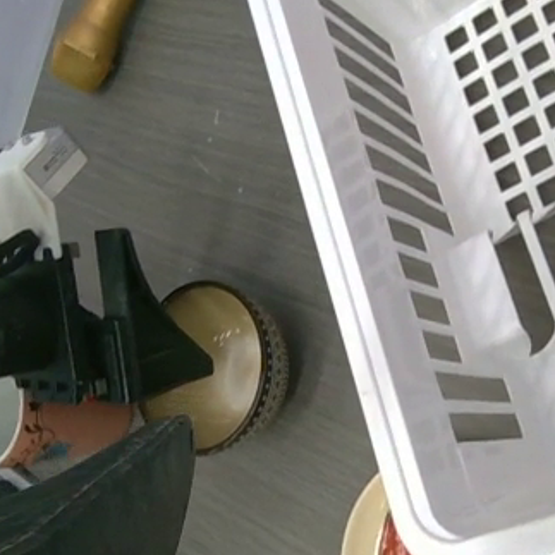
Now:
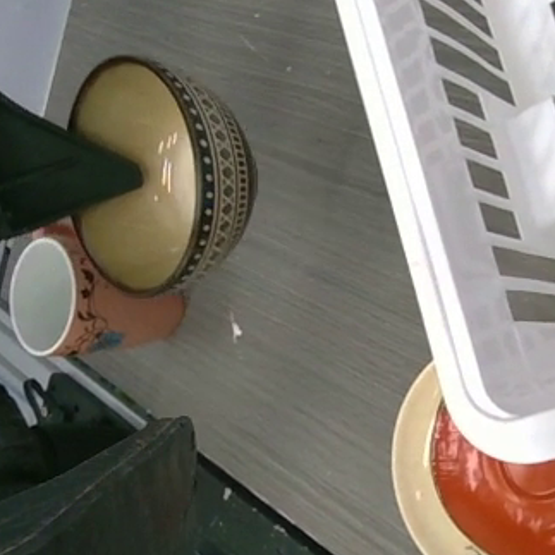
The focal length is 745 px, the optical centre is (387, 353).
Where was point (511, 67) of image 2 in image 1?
[449, 200]
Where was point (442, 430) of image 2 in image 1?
[389, 540]
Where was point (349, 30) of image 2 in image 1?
[302, 175]
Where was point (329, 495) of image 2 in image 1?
out of view
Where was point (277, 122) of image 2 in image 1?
[228, 239]
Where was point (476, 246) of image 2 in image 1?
[419, 366]
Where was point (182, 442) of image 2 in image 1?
on the gripper
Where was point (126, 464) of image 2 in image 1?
on the gripper
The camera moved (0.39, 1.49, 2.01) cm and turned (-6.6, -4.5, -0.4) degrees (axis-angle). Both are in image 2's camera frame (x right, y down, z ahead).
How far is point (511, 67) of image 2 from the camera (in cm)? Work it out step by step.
Match in image 1: (449, 200)
Lens distortion: small
Without the rotation = (449, 200) rotated by (6.6, 4.5, 0.4) degrees = (513, 107)
Shift in y = 107 − 67 = 40 px
Pixels from centre = 107 − 353 = -246 px
Depth = (focal length × move down − pixels from centre × move ahead) ÷ shift = (745 × 1.49 − (-246) × 2.01) ÷ 40 = (1110.05 − (-494.46)) ÷ 40 = 1604.51 ÷ 40 = 40.1 cm
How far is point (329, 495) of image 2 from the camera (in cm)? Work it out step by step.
Match in image 1: out of view, so can't triangulate
Depth ≈ 49.6 cm
